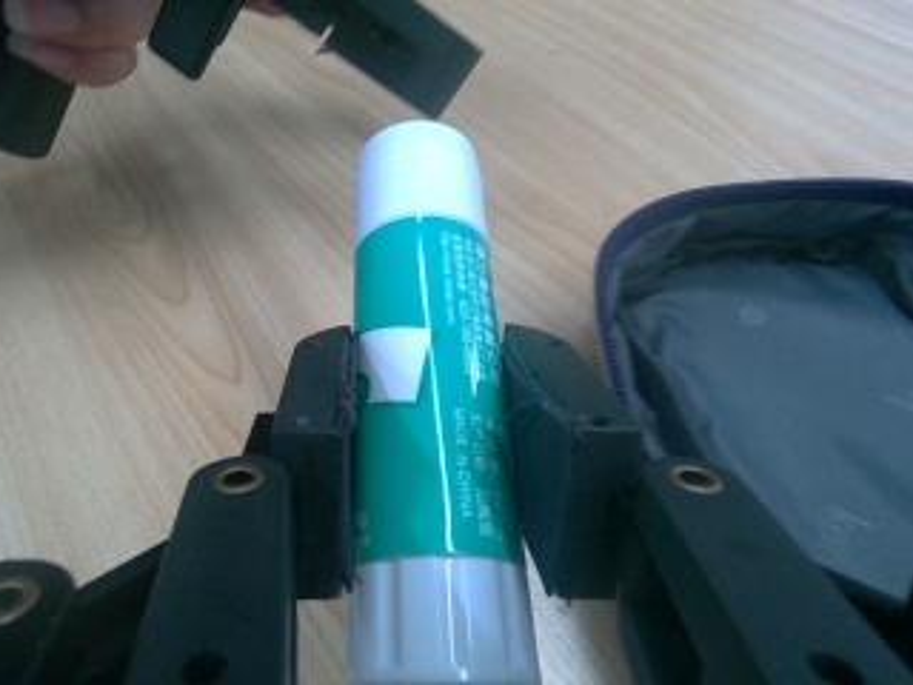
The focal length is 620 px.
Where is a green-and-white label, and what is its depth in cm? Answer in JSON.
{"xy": [432, 469], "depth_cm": 8.3}
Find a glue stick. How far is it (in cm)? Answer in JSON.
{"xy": [440, 609], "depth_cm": 7.3}
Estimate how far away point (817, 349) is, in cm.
17.5
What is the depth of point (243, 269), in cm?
21.7
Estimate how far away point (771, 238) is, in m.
0.19
